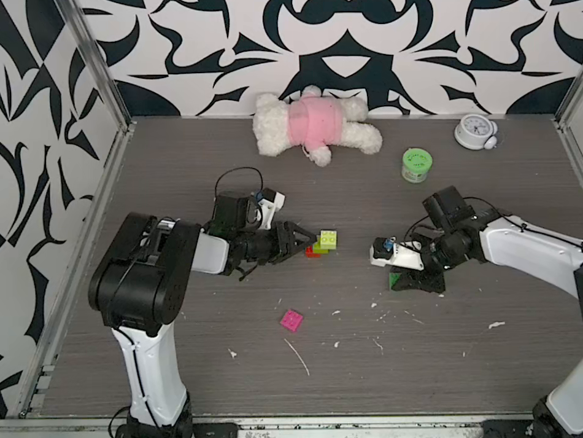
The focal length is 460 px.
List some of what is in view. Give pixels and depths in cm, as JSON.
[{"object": "yellow-green lego brick", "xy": [327, 241], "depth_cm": 93.8}, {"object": "pink lego brick", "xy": [291, 320], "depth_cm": 87.1}, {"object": "white teddy bear pink shirt", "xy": [315, 123], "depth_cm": 109.9}, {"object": "green lidded jar", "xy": [417, 161], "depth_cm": 108.5}, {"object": "white alarm clock", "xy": [475, 131], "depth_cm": 116.0}]
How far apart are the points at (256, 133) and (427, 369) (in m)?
0.63
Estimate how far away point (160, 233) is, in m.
0.60
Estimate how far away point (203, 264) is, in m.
0.68
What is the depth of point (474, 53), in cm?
113.1
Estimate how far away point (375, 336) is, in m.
0.87
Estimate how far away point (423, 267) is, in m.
0.81
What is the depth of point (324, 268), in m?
0.96
